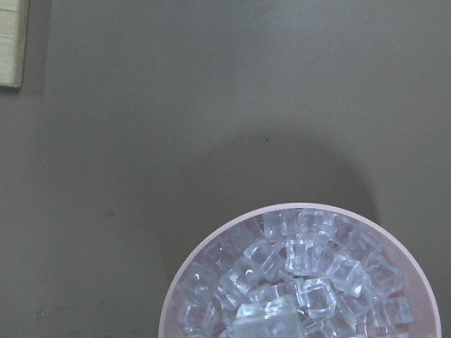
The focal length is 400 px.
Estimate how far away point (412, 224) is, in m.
0.37
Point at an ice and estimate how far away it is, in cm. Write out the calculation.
Location: (346, 272)
Opposite edges: (329, 266), (363, 282)
Apparent size = √((363 − 329)² + (282 − 266)²) = 38 px
True size ≈ 2.7 cm
Depth = focal length × true size / apparent size = 400 × 2.7 / 38 = 28.4 cm
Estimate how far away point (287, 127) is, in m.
0.36
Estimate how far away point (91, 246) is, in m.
0.37
